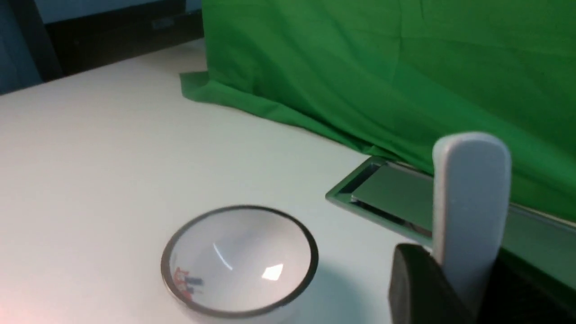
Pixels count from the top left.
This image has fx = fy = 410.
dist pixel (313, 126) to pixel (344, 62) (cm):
10
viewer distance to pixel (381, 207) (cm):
43
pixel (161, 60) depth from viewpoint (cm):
80
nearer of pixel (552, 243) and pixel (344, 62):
pixel (552, 243)
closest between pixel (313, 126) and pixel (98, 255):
pixel (98, 255)
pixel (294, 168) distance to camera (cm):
49
